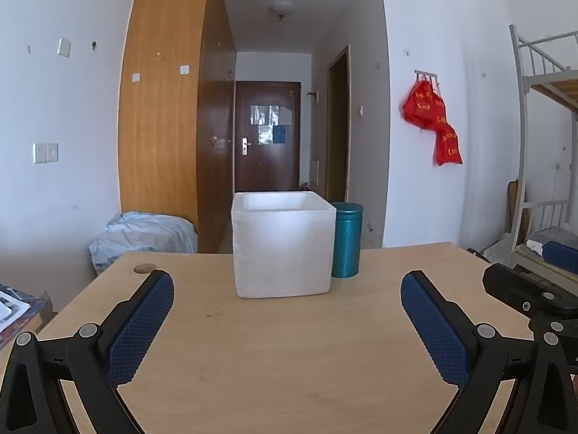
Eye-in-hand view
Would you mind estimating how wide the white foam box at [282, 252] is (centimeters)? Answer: 17.3 centimeters
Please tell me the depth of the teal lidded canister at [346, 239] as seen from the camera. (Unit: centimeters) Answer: 53.6 centimeters
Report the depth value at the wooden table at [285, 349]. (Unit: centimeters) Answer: 33.1 centimeters
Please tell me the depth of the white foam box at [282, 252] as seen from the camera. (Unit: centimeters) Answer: 45.2 centimeters
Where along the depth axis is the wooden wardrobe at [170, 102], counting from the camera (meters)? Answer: 1.631 meters
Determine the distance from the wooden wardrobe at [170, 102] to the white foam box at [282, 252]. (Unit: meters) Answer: 1.575 meters
